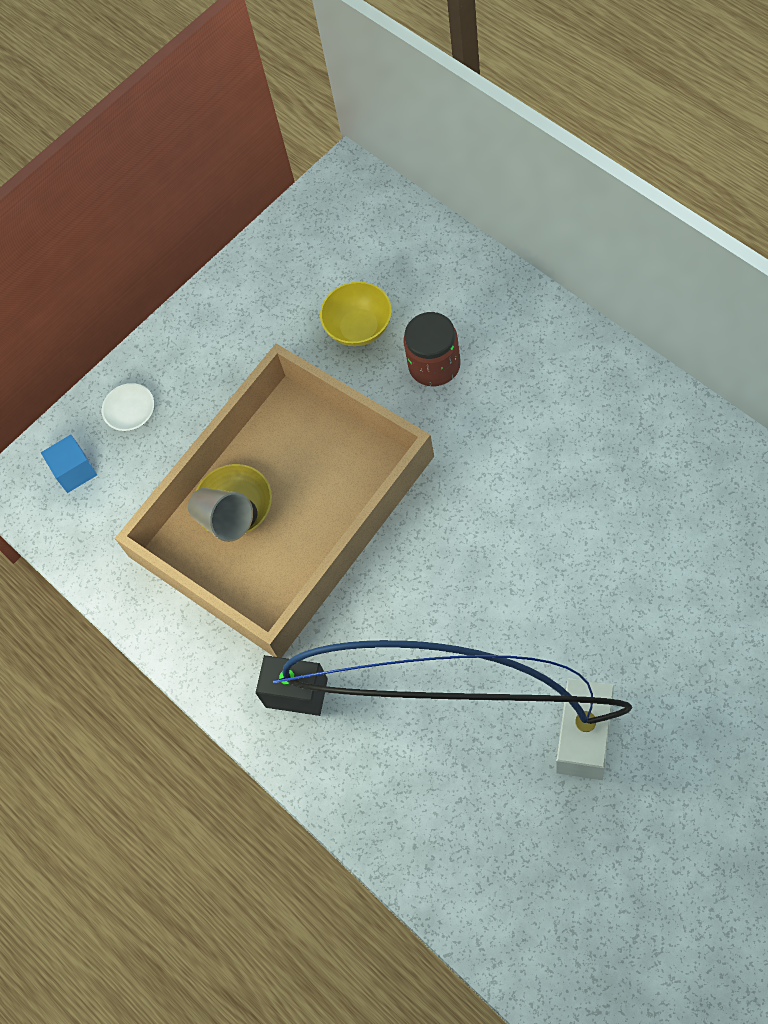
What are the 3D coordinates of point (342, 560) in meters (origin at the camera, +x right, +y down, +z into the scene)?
(-0.062, 0.072, 2.000)

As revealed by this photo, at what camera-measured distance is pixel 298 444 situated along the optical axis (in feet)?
7.007

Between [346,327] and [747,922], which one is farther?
[346,327]

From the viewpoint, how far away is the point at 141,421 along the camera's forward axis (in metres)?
2.181

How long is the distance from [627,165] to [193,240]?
1.073 meters

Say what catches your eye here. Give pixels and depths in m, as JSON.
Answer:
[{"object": "jar", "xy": [432, 349], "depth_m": 2.067}]

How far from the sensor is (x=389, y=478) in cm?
201.4

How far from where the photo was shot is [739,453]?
6.718ft

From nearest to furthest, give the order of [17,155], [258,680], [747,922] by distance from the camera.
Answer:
[747,922] < [258,680] < [17,155]

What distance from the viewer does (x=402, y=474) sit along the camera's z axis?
202.4cm

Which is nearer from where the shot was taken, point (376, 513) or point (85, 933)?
point (376, 513)

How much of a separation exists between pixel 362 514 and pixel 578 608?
34.6 cm

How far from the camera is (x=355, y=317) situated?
87.33 inches

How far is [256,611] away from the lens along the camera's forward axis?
6.657ft

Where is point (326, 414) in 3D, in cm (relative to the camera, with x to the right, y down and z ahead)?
(-9.2, -15.6, 215.2)

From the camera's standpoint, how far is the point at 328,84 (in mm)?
3293

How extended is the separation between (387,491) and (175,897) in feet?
3.303

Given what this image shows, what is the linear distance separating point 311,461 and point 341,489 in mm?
70
